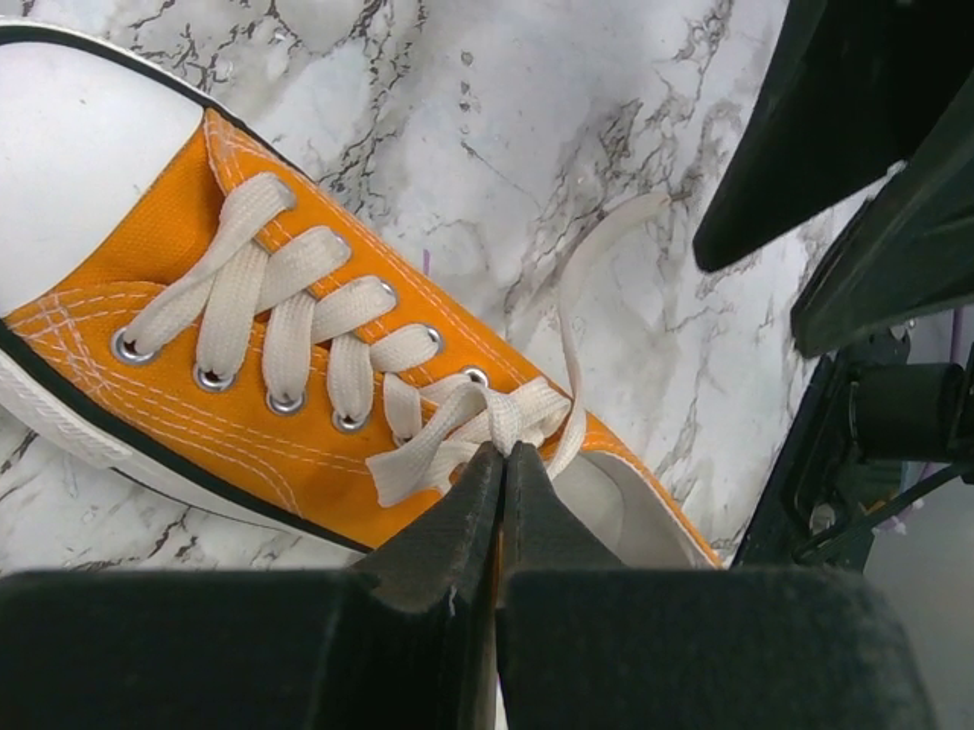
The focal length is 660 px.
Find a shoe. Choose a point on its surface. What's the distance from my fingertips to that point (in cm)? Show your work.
Where the fingertips would meet: pixel (508, 456), depth: about 14.9 cm
Shoe: pixel (177, 311), depth: about 14.2 cm
Ahead = object depth - fingertip depth = 14.2 - 14.9 = -0.7 cm
Right of the fingertips: about -7.1 cm
Down from the fingertips: about -3.2 cm
Total distance = sqrt(ahead^2 + right^2 + down^2) = sqrt((-0.7)^2 + (-7.1)^2 + (-3.2)^2) = 7.8 cm
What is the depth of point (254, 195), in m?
0.149
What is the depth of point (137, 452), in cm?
15.3
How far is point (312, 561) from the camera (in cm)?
20.6
